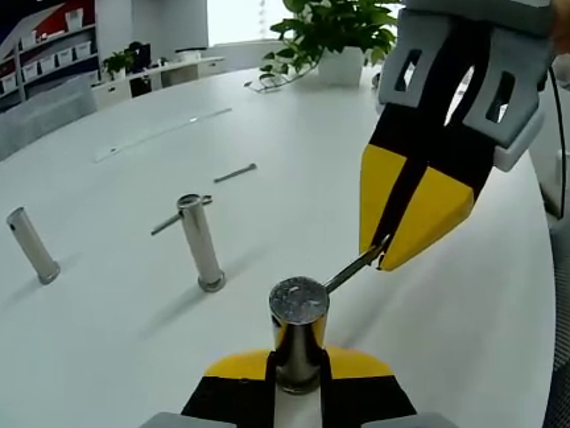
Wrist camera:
Of the potted plant at (334, 31) and the upright metal pin at (298, 326), nearest the camera position is the upright metal pin.
Straight-line distance, the upright metal pin at (298, 326) to the loose cotter pin at (235, 173): 9.2 inches.
Seen from the camera, the loose cotter pin at (235, 173) lies at a depth of 11.6 inches.
distance from the potted plant at (334, 31) to the surface at (147, 89) is roughly 130.7 inches
Along the camera's viewing axis, the surface at (197, 305) is 6.3 inches out.
The vector from the surface at (197, 305) to the surface at (173, 5) has a length of 207.3 inches.
